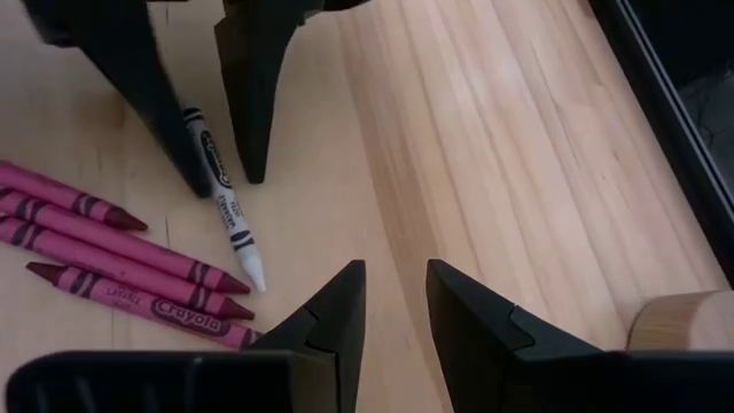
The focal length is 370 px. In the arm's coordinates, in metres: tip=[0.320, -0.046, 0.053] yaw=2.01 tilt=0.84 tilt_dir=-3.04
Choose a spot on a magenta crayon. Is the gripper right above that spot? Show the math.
Magenta crayon: pixel (31, 210)
Spot straight below the gripper: (337, 305)
Error right in the image: about -0.116 m
Error up in the image: about 0.024 m
Image right, in the arm's axes = (cos(yaw), sin(yaw)) = (cos(2.01), sin(2.01)) = (-0.425, 0.905)
Image up, in the arm's axes = (-sin(yaw), cos(yaw)) = (-0.905, -0.425)
Move = error right * image right + error up * image up = -0.116 * (-0.425, 0.905) + 0.024 * (-0.905, -0.425) = (0.028, -0.115) m
Goal = tip + move = (0.320, -0.046) + (0.028, -0.115) = (0.348, -0.161) m
Length of the move = sqrt(0.028^2 + (-0.115)^2) = 0.118 m
Lined up (within 0.02 m)? 0.118 >= 0.02, so no
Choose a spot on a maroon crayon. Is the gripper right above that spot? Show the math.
Maroon crayon: pixel (72, 280)
Spot straight below the gripper: (337, 305)
Error right in the image: about -0.097 m
Error up in the image: about 0.000 m
Image right, in the arm's axes = (cos(yaw), sin(yaw)) = (cos(2.01), sin(2.01)) = (-0.425, 0.905)
Image up, in the arm's axes = (-sin(yaw), cos(yaw)) = (-0.905, -0.425)
Move = error right * image right + error up * image up = -0.097 * (-0.425, 0.905) + 0.000 * (-0.905, -0.425) = (0.041, -0.088) m
Goal = tip + move = (0.320, -0.046) + (0.041, -0.088) = (0.361, -0.134) m
Length of the move = sqrt(0.041^2 + (-0.088)^2) = 0.097 m
Lined up (within 0.02 m)? 0.097 >= 0.02, so no
